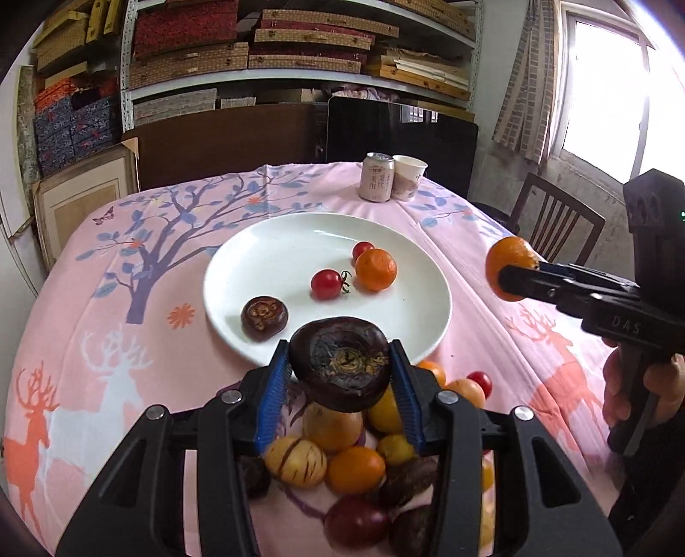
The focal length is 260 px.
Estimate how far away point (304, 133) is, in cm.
106.7
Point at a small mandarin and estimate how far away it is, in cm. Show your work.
Location: (375, 270)
Endpoints: (365, 250), (384, 288)
Span in pixels = √((384 - 365)² + (288 - 250)²) = 42 px
Actual span ≈ 4.6 cm
Depth = focal length × actual span / span in pixels = 260 × 4.6 / 42 = 28.5 cm
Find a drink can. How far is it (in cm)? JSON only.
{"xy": [376, 177], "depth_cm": 47.1}
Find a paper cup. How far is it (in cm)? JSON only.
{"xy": [408, 177], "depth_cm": 48.4}
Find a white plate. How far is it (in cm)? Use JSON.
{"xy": [274, 257], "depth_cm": 31.8}
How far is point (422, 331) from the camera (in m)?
0.245
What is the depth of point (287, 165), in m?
0.628
